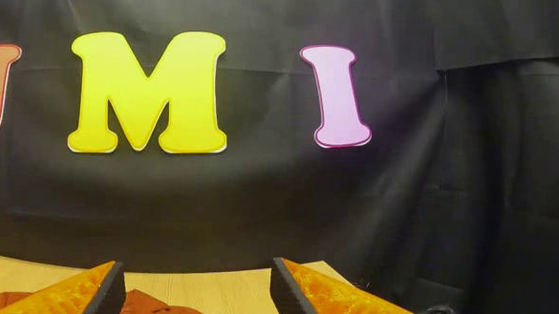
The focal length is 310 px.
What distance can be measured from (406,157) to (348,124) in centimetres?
26.7

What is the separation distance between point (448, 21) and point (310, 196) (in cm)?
85.2

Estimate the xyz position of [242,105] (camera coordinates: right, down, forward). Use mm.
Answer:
(-88, -141, 728)

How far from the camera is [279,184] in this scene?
785mm

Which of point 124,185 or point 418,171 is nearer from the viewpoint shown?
point 124,185

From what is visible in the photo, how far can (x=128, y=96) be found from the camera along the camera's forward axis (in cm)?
61.7

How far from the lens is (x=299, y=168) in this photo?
80.2 centimetres

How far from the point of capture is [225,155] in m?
0.72

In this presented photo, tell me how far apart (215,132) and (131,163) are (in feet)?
0.70

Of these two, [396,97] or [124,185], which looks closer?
[124,185]

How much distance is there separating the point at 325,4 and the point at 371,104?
358 mm

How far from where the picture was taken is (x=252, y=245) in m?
0.80

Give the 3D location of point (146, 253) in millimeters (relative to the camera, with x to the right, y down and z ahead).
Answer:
(-318, 286, 691)

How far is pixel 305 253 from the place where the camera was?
86.9 centimetres

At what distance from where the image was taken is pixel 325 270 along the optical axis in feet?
2.73

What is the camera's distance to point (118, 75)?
1.977ft

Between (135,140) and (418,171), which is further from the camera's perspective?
(418,171)

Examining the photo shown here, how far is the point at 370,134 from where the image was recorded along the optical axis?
879 mm

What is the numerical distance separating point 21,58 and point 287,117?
0.69 metres

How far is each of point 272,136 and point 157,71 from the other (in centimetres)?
33.4

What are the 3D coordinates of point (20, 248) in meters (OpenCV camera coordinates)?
(-0.633, 0.297, 0.549)
